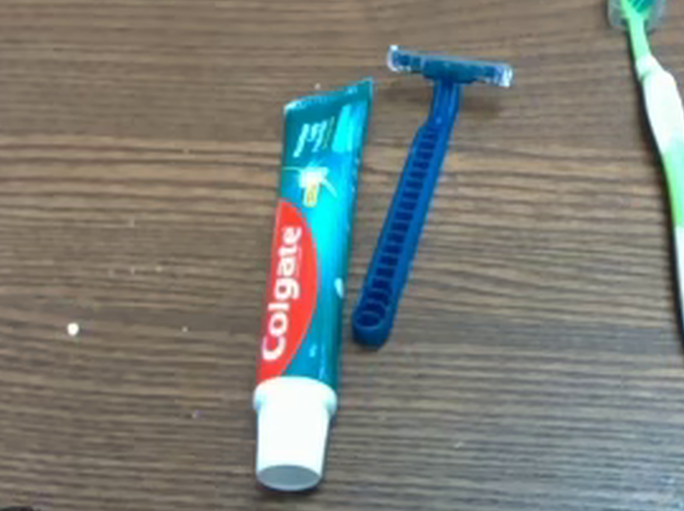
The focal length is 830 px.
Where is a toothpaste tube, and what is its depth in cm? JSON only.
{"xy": [325, 120], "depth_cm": 26.8}
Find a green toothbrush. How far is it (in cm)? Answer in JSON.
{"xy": [637, 6], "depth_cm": 31.0}
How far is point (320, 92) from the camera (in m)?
0.298
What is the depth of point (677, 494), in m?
0.207
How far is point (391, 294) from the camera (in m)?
0.237
